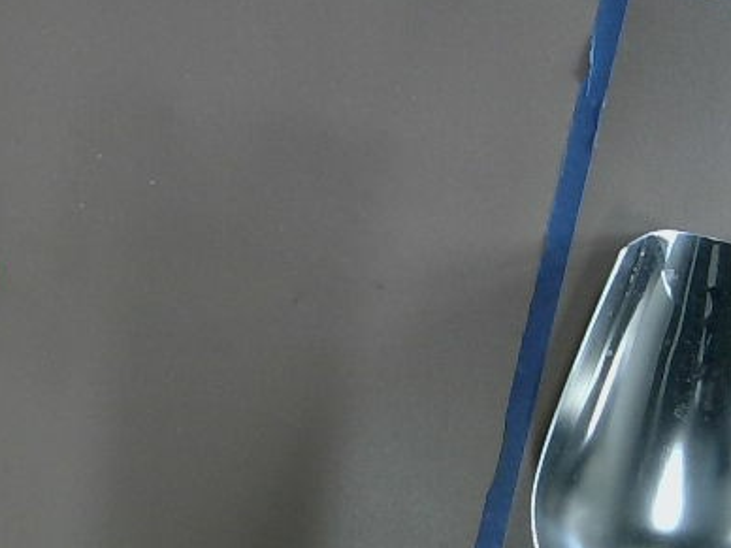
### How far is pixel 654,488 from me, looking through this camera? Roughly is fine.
Looks like 31 centimeters.

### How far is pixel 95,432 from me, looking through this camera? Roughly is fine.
Looks like 34 centimeters.

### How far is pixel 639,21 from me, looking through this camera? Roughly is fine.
Looks like 32 centimeters.

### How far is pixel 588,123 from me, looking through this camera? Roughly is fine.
Looks like 33 centimeters.

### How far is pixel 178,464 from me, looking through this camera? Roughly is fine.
Looks like 34 centimeters.

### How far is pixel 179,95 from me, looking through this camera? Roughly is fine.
Looks like 33 centimeters.

